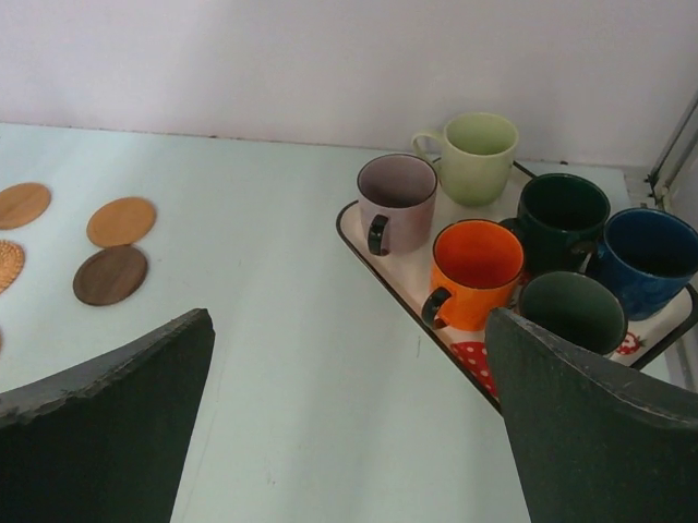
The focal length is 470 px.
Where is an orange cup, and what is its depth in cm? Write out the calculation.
Location: (479, 258)
Opposite edges: (465, 330), (484, 220)
Apparent span = sqrt((484 - 465)**2 + (330 - 220)**2) = 112 px
True span ~ 11.4 cm
Distance from the camera = focal length * true span / apparent span = 470 * 11.4 / 112 = 47.8 cm
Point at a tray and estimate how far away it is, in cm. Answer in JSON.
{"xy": [401, 271], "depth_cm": 54.8}
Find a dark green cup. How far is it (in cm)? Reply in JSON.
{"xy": [568, 304], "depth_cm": 43.4}
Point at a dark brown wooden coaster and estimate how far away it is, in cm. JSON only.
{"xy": [112, 271], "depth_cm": 57.6}
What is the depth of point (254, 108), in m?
0.697
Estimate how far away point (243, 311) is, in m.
0.531
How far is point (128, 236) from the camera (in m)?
0.610
